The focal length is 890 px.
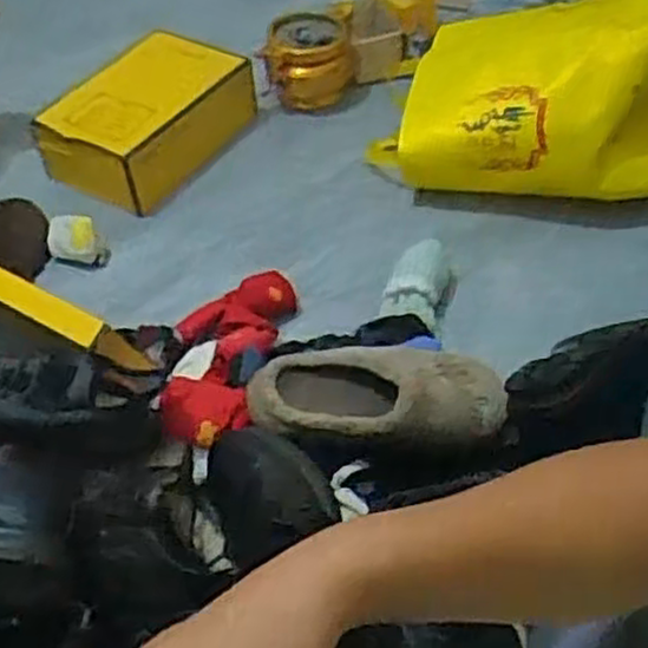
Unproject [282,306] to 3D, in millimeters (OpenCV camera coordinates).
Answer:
(-50, -22, 1086)

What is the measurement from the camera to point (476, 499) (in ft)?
1.269

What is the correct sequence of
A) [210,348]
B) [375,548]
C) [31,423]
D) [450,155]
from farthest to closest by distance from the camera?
[450,155] > [210,348] > [31,423] > [375,548]

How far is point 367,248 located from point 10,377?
52.7 centimetres

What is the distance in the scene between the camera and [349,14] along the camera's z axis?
134.8cm

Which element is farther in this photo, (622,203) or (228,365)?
(622,203)

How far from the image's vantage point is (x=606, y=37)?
1073mm

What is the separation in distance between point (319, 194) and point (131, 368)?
1.725 ft

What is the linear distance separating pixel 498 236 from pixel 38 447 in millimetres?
651

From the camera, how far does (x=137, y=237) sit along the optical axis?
123.5cm

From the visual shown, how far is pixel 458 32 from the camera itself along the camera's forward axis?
1.253m

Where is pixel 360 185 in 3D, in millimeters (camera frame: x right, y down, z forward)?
(54, -201, 1296)

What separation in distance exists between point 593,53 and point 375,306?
1.357 ft

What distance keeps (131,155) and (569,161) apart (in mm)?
589

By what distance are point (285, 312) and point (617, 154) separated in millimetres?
475

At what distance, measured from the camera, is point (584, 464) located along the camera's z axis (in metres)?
0.401

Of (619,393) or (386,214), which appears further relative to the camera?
(386,214)

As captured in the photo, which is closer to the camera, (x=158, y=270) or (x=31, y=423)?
(x=31, y=423)

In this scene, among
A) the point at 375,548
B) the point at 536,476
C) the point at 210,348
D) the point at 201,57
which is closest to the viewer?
the point at 375,548

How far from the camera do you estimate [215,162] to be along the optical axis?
51.57 inches

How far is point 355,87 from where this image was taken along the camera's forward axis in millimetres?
1402

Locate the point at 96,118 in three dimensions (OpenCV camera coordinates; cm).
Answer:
(-32.4, -29.4, 129.8)

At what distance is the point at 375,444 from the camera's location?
34.34 inches
